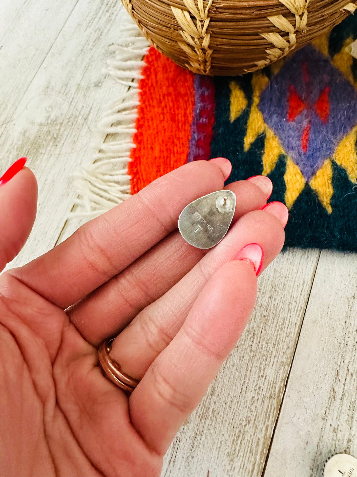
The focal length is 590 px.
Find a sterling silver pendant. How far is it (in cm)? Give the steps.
Pixel: (207, 219)
Opposite edges: (186, 241), (233, 192)
Size in pixels = √((233 - 186)² + (241 - 192)²) = 68 px
Actual size ≈ 2.2 cm
Distance = focal length × actual size / size in pixels = 590 × 2.2 / 68 = 19.1 cm
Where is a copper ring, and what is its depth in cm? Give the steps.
Pixel: (115, 368)
Opposite edges: (100, 346), (131, 392)
Size in pixels = √((131 - 100)² + (392 - 346)²) = 55 px
Actual size ≈ 1.7 cm
Distance = focal length × actual size / size in pixels = 590 × 1.7 / 55 = 18.2 cm
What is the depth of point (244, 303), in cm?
16.7
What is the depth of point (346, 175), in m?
0.229
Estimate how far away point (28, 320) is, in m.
0.175
